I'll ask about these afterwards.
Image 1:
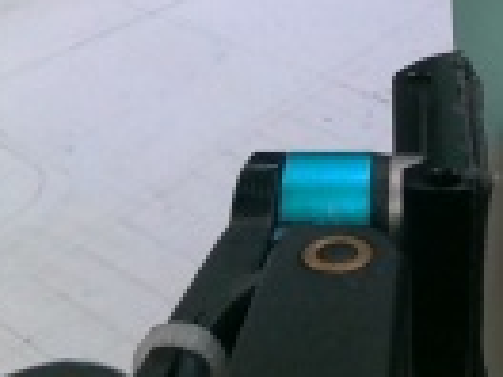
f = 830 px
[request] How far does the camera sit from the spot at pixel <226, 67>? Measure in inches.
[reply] That's 17.3 inches.
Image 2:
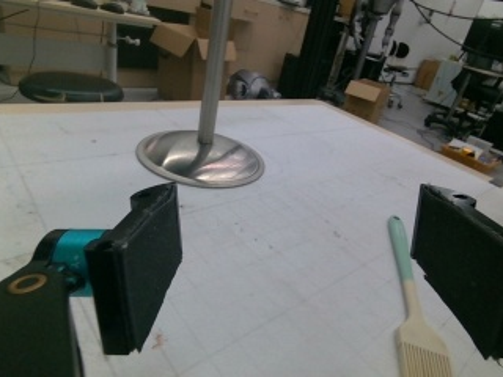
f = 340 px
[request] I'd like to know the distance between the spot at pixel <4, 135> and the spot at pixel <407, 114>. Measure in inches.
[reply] The distance is about 161.1 inches.
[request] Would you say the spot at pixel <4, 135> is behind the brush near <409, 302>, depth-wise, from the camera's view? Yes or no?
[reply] Yes
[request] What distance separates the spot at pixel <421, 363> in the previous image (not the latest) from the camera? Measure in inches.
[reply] Close to 3.1 inches.
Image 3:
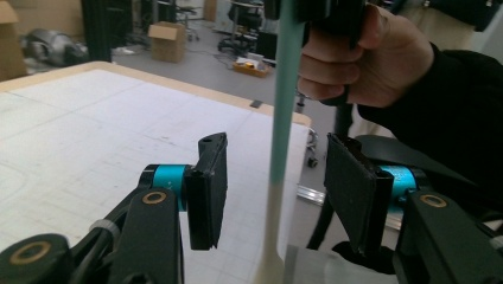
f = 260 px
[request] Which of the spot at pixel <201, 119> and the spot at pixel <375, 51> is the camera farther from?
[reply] The spot at pixel <201, 119>, I'd say.
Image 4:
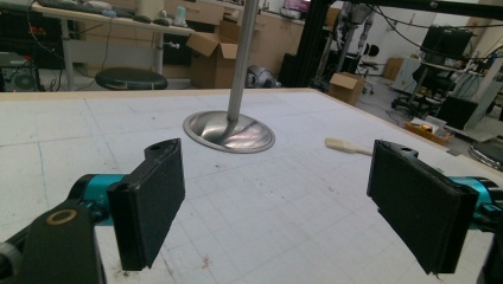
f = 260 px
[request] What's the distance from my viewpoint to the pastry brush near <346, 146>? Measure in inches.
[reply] About 17.8 inches.
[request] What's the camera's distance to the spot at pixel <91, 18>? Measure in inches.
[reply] It's roughly 51.7 inches from the lens.
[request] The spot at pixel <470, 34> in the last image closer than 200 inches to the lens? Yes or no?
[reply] Yes
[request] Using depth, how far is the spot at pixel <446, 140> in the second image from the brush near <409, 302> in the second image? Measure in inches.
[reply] roughly 135.4 inches
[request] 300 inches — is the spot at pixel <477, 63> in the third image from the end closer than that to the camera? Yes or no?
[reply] Yes
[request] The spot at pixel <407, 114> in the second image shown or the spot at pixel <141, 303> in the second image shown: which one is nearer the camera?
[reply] Looks like the spot at pixel <141, 303> in the second image shown.
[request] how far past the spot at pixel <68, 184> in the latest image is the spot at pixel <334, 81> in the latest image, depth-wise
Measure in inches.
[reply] Something like 106.3 inches.
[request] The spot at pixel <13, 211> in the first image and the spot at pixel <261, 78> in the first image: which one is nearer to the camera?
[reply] It looks like the spot at pixel <13, 211> in the first image is nearer.
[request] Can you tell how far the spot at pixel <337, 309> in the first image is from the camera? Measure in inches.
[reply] Close to 2.5 inches.
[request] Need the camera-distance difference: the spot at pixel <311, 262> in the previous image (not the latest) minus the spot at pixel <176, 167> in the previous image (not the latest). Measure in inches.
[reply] About 6.7 inches further away.
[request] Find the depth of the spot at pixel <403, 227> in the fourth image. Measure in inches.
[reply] Depth: 3.1 inches.
